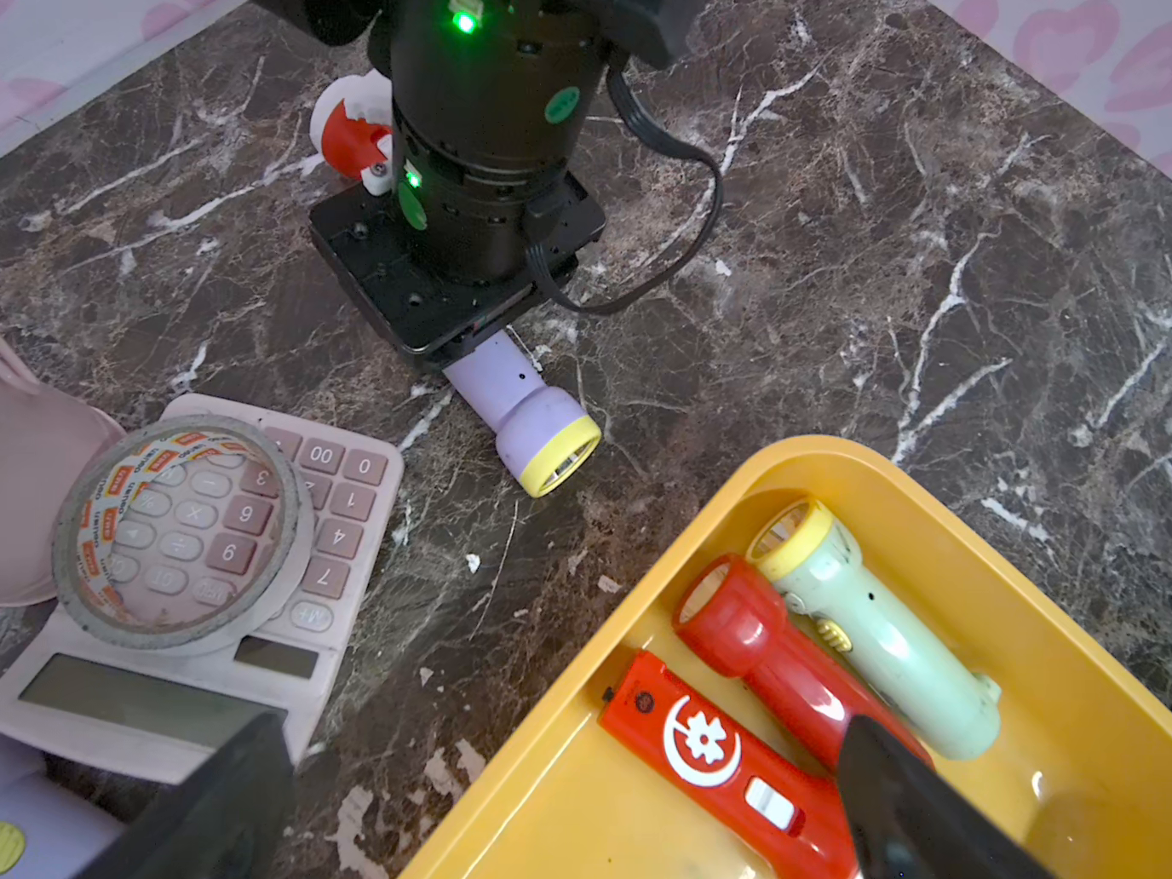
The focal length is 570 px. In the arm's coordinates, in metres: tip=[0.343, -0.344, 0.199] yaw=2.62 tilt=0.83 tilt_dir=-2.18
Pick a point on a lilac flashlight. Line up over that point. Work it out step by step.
Lilac flashlight: at (524, 412)
Where the gripper would land: (526, 677)
Offset right in the image: about -0.004 m
Offset up in the image: about 0.108 m
Image right, in the arm's axes = (cos(yaw), sin(yaw)) = (cos(2.62), sin(2.62)) = (-0.867, 0.498)
Image up, in the arm's axes = (-sin(yaw), cos(yaw)) = (-0.498, -0.867)
Move = offset right * image right + offset up * image up = -0.004 * (-0.867, 0.498) + 0.108 * (-0.498, -0.867) = (-0.050, -0.096) m
New position = tip + move = (0.343, -0.344) + (-0.050, -0.096) = (0.293, -0.440) m
Distance to move = sqrt((-0.050)^2 + (-0.096)^2) = 0.108 m
Lined up already (within 0.02 m)? 0.108 >= 0.02, so no
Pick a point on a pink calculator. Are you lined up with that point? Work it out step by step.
Pink calculator: at (188, 692)
Where the gripper would land: (526, 677)
Offset right in the image: about -0.135 m
Offset up in the image: about -0.002 m
Image right, in the arm's axes = (cos(yaw), sin(yaw)) = (cos(2.62), sin(2.62)) = (-0.867, 0.498)
Image up, in the arm's axes = (-sin(yaw), cos(yaw)) = (-0.498, -0.867)
Move = offset right * image right + offset up * image up = -0.135 * (-0.867, 0.498) + (-0.002) * (-0.498, -0.867) = (0.118, -0.065) m
New position = tip + move = (0.343, -0.344) + (0.118, -0.065) = (0.461, -0.409) m
Distance to move = sqrt(0.118^2 + (-0.065)^2) = 0.135 m
Lined up (within 0.02 m)? 0.135 >= 0.02, so no
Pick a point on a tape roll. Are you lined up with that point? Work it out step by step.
Tape roll: at (179, 530)
Where the gripper would land: (526, 677)
Offset right in the image: about -0.156 m
Offset up in the image: about 0.059 m
Image right, in the arm's axes = (cos(yaw), sin(yaw)) = (cos(2.62), sin(2.62)) = (-0.867, 0.498)
Image up, in the arm's axes = (-sin(yaw), cos(yaw)) = (-0.498, -0.867)
Move = offset right * image right + offset up * image up = -0.156 * (-0.867, 0.498) + 0.059 * (-0.498, -0.867) = (0.106, -0.129) m
New position = tip + move = (0.343, -0.344) + (0.106, -0.129) = (0.449, -0.473) m
Distance to move = sqrt(0.106^2 + (-0.129)^2) = 0.167 m
Lined up (within 0.02 m)? 0.167 >= 0.02, so no
